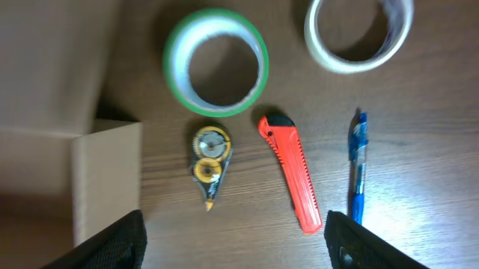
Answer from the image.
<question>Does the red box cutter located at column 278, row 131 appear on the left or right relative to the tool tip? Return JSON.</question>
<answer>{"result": "right"}</answer>
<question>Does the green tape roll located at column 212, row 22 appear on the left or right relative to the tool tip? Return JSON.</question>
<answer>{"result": "left"}</answer>
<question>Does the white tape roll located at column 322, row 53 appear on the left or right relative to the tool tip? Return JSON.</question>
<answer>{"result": "right"}</answer>
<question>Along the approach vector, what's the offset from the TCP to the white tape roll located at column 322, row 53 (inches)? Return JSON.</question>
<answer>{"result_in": 6.5}</answer>
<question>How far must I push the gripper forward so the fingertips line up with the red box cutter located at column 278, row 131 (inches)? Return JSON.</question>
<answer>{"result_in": 6.2}</answer>
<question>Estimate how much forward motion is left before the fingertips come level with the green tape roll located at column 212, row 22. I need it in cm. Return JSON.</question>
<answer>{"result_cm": 16.2}</answer>
